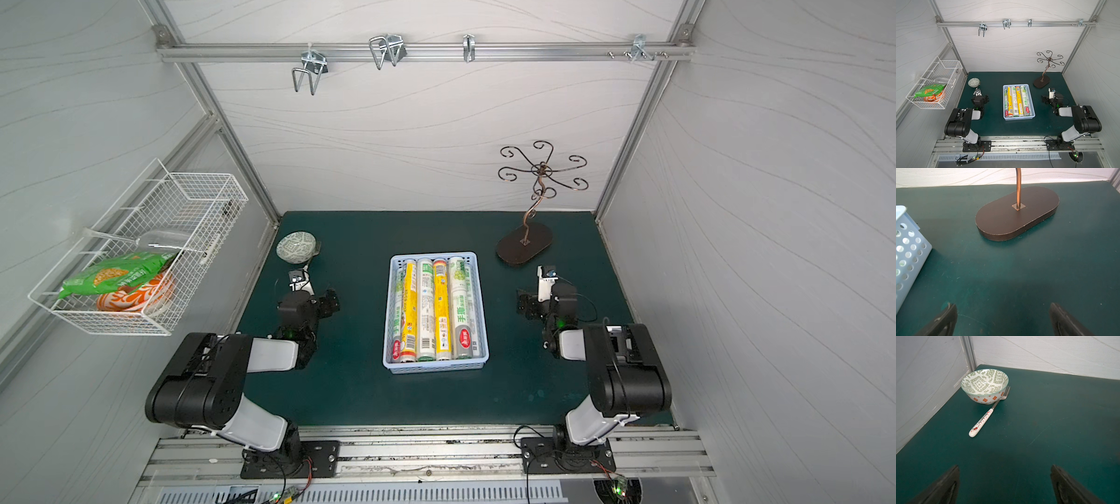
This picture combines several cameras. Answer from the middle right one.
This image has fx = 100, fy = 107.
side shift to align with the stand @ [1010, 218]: Right 15mm.
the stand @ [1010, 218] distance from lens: 233mm.
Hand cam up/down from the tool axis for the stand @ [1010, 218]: Up.
